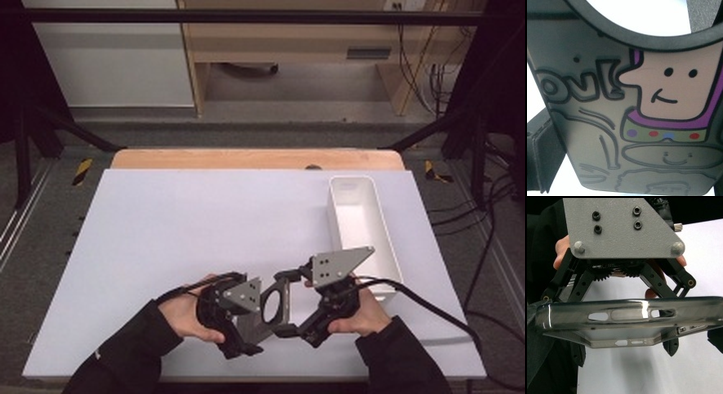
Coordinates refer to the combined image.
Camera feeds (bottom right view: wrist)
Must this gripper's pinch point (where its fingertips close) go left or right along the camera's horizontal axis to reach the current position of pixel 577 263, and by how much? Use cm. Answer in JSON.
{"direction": "left", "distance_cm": 4.4}

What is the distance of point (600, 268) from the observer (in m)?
0.151

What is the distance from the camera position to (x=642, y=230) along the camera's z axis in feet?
0.325

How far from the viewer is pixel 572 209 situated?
96 millimetres

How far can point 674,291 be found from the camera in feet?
0.567

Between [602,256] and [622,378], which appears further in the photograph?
[622,378]

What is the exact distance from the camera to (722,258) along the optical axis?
0.382 meters

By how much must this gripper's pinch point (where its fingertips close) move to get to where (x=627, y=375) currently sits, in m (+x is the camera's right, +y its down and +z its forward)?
(0.000, 0.091, 0.104)

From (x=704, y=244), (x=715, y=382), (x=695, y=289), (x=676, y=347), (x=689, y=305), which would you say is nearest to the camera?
(x=689, y=305)

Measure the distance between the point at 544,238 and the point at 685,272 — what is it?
201 millimetres

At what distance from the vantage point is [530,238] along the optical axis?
27.0 centimetres

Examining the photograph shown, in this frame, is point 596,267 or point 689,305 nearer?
point 689,305

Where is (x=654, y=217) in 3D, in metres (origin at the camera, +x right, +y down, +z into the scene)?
(0.016, -0.043, 0.099)

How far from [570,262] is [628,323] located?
105 millimetres

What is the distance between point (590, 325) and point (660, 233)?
6.7cm

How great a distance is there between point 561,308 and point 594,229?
0.054 m

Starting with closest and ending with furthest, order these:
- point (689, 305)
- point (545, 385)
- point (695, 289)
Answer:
point (689, 305)
point (545, 385)
point (695, 289)

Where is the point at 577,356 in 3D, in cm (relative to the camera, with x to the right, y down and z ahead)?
(-4.3, 5.5, 15.8)

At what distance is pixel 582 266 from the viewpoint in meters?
0.155

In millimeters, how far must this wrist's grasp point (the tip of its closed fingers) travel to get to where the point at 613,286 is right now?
233

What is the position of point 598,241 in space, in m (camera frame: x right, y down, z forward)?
(-0.015, -0.031, 0.099)

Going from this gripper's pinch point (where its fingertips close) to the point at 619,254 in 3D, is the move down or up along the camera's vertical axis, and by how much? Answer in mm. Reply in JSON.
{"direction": "up", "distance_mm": 30}

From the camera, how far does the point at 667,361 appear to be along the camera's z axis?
22.7 centimetres

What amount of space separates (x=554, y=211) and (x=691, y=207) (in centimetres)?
104.8

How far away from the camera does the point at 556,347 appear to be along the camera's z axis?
1.006ft

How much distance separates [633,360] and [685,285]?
12.4 centimetres
